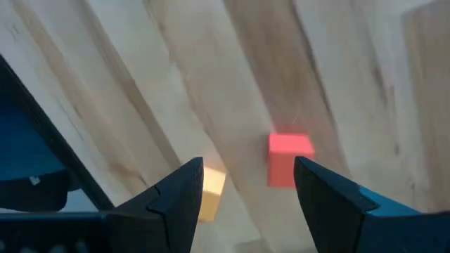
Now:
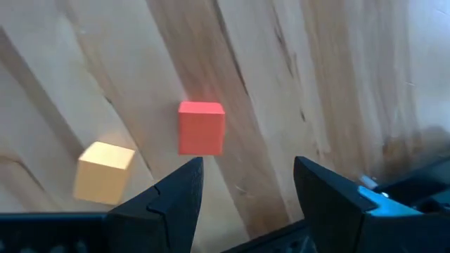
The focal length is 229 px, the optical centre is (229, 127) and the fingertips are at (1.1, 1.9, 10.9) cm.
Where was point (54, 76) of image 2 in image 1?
[166, 114]
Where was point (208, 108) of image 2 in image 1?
[294, 140]
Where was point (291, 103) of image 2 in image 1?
[384, 135]
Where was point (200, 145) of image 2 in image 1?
[287, 176]
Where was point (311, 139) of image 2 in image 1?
[407, 172]
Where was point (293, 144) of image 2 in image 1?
[383, 176]
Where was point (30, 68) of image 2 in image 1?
[150, 109]
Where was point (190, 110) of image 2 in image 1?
[277, 143]
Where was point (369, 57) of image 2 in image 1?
out of view
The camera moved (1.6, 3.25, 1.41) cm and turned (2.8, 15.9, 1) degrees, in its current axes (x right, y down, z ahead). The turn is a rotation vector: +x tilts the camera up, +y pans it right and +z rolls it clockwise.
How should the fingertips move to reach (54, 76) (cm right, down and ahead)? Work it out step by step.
Match in image 1: (166, 114)
Lens distortion: small
Corrected for the turn = (166, 114) rotated by (-2.8, -15.9, -1) degrees = (90, 126)
Shift in y = 126 − 76 = 50 px
Pixels from centre = 126 − 127 = -1 px
Depth = (focal length × move down − pixels from centre × move ahead) ÷ shift = (229 × 3.25 − (-1) × 1.41) ÷ 50 = (744.25 − (-1.41)) ÷ 50 = 745.66 ÷ 50 = 14.9 cm
Right of the camera ≈ -11.6 cm
Down from the camera ≈ -3.3 cm
From the fingertips = (right, down, depth) − fingertips = (-11.6, -3.3, 14.9) − (1.1, 1.9, 10.9) = (-12.7, -5.2, 4.0) cm
Would the fingertips close on that exact spot? no
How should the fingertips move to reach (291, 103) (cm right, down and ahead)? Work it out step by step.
Match in image 1: (384, 135)
Lens distortion: small
Corrected for the turn = (384, 135) rotated by (-2.8, -15.9, -1) degrees = (305, 143)
Shift in y = 143 − 103 = 40 px
Pixels from centre = 143 − 127 = 16 px
Depth = (focal length × move down − pixels from centre × move ahead) ÷ shift = (229 × 3.25 − 16 × 1.41) ÷ 40 = (744.25 − 22.56) ÷ 40 = 721.69 ÷ 40 = 18.0 cm
Right of the camera = (x − centre x) × depth ÷ focal length = (291 − 229) × 18.0 ÷ 229 = 4.9 cm
Down from the camera = (y − centre y) × depth ÷ focal length = (103 − 127) × 18.0 ÷ 229 = -1.9 cm
From the fingertips = (right, down, depth) − fingertips = (4.9, -1.9, 18.0) − (1.1, 1.9, 10.9) = (3.8, -3.8, 7.1) cm
Would the fingertips close on that exact spot? no
